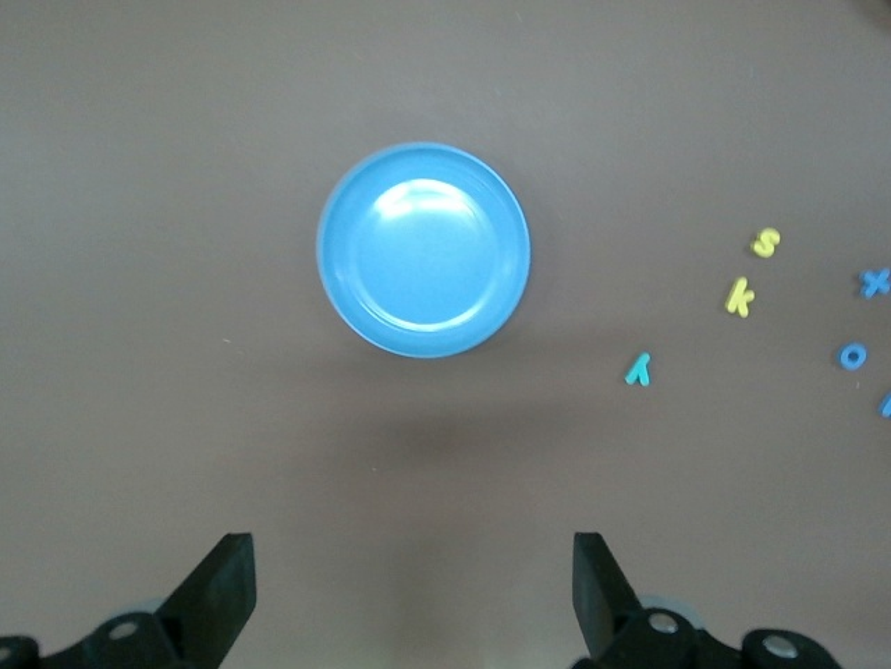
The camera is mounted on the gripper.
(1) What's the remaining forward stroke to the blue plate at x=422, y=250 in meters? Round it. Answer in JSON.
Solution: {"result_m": 0.37}
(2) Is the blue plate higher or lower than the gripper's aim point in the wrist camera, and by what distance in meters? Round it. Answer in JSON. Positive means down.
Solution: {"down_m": -0.12}
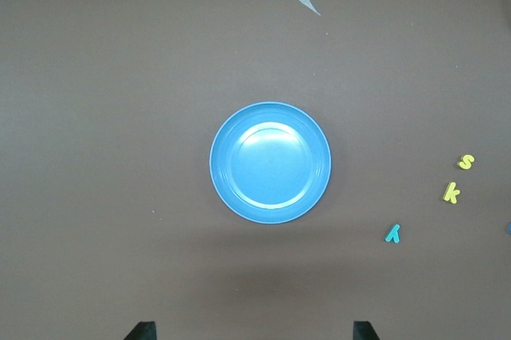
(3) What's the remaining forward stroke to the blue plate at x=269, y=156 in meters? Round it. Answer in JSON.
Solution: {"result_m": 0.40}
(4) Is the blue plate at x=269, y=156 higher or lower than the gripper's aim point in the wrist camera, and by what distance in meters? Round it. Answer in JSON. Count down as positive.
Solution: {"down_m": -0.11}
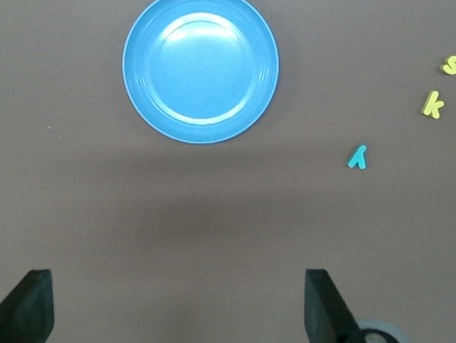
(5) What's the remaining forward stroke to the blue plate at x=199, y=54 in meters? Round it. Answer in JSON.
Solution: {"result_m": 0.40}
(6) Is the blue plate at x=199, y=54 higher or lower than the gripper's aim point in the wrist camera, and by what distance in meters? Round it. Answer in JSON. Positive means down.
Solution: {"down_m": -0.11}
